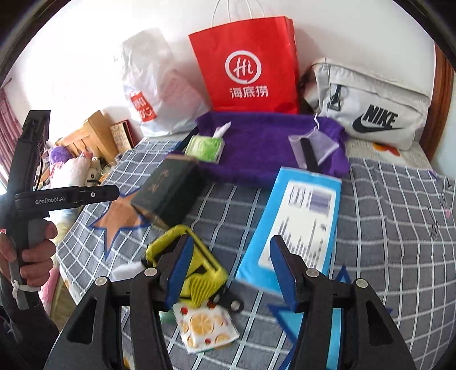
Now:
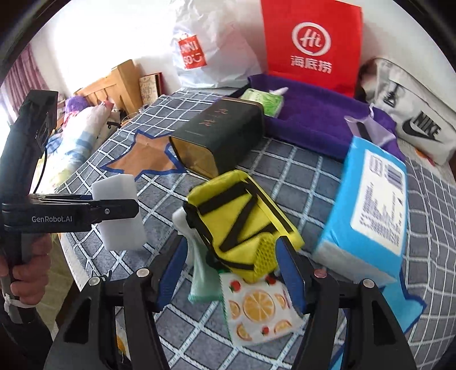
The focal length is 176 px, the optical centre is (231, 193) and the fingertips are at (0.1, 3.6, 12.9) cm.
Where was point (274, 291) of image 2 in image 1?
[213, 313]
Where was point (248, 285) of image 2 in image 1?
[193, 309]
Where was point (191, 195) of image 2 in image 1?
[147, 251]
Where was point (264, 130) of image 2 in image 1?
[205, 179]
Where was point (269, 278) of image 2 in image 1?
[210, 303]
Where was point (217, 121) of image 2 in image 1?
[160, 184]
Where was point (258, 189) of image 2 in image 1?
[194, 239]
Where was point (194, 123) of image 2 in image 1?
[145, 188]
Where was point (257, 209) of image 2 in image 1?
[193, 255]
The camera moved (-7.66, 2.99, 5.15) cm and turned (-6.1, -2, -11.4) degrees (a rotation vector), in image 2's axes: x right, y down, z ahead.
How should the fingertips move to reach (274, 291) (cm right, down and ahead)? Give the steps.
Match in image 1: (213, 313)
Lens distortion: too large to triangulate
Depth ≈ 13.0 cm
Right of the camera ≈ 3.6 cm
Down from the camera ≈ 8.3 cm
From the fingertips = (right, down, depth) − fingertips = (3.6, 8.3, 13.0) − (0.1, 3.6, 12.9) = (3.5, 4.7, 0.1) cm
Between the fingers? no
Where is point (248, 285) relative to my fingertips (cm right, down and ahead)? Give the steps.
Match in image 1: (193, 309)
Lens distortion: too large to triangulate
Depth ≈ 13.1 cm
Right of the camera ≈ 1.4 cm
Down from the camera ≈ 7.6 cm
From the fingertips = (right, down, depth) − fingertips = (1.4, 7.6, 13.1) − (0.1, 3.6, 12.9) = (1.3, 4.0, 0.2) cm
Between the fingers? no
